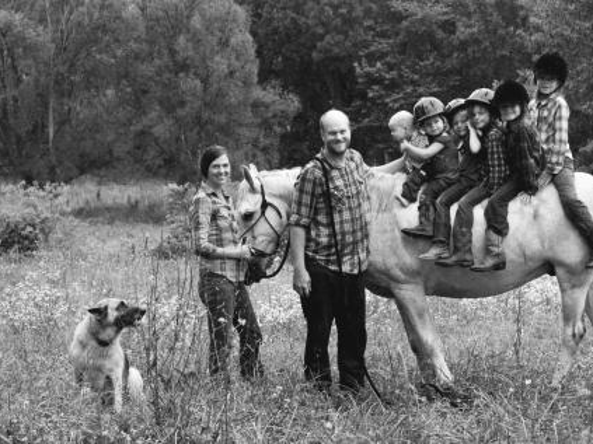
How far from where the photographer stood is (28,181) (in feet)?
119

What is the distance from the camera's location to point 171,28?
118 ft

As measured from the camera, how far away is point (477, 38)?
140 feet

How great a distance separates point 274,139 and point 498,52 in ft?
38.2

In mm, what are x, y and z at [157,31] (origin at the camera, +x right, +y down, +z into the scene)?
(-5641, -7769, 36116)

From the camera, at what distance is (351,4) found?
46099 mm

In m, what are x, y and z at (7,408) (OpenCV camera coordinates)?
(-1.76, 1.14, 5.46)

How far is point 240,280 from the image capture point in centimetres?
654

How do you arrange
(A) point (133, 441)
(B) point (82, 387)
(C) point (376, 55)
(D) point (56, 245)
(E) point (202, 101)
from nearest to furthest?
(A) point (133, 441), (B) point (82, 387), (D) point (56, 245), (E) point (202, 101), (C) point (376, 55)

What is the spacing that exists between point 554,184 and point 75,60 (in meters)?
33.2

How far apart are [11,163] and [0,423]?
33.5 m

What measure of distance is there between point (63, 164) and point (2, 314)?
28.1 metres

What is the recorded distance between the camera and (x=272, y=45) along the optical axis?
1936 inches

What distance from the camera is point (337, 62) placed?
47544 mm

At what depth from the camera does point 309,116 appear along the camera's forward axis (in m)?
49.5

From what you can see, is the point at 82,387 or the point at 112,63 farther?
the point at 112,63

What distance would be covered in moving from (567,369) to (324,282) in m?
2.13

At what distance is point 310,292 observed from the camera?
19.9ft

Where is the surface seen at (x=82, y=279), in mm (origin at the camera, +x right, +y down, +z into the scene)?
(-3190, 857, 13274)

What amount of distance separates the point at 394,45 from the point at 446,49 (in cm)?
271

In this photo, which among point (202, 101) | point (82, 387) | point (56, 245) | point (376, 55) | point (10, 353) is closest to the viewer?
point (82, 387)

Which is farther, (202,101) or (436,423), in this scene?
(202,101)

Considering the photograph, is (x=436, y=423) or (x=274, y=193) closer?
(x=436, y=423)
